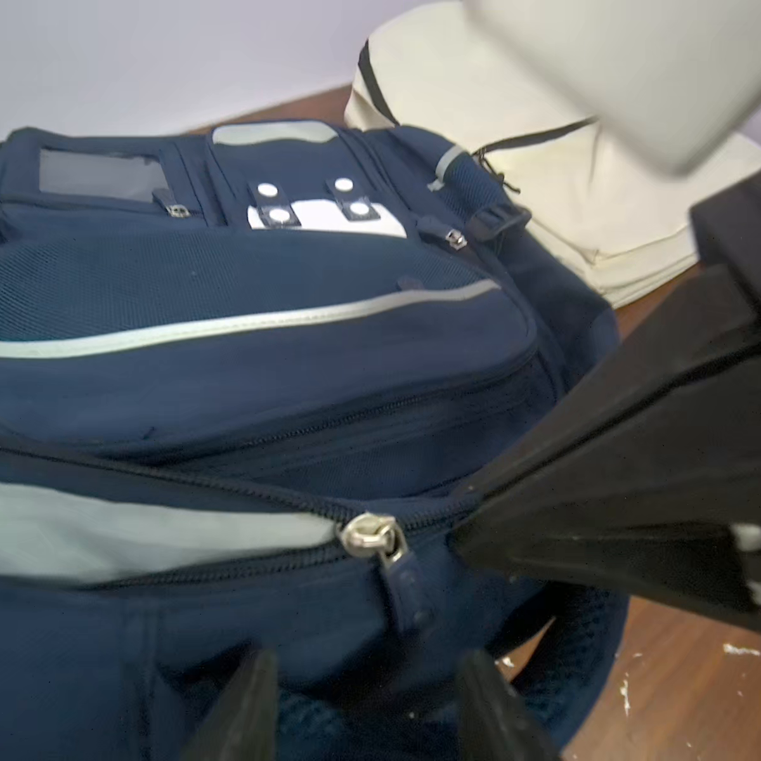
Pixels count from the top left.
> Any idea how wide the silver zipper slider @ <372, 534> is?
about 1.4cm
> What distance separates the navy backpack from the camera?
about 15.3cm
